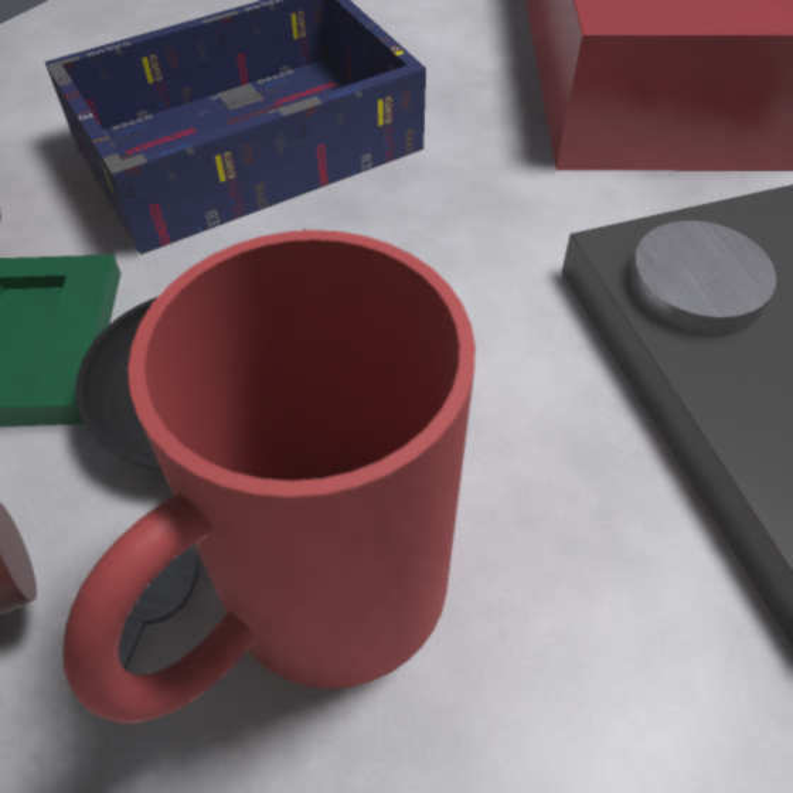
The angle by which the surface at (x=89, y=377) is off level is 68 degrees.
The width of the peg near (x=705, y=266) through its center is 4.7 cm.
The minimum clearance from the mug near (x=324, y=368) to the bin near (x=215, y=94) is 12.8 cm.
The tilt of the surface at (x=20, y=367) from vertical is 90 degrees.
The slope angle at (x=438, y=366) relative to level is 90 degrees.
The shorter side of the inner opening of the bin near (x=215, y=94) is 7.4 cm.
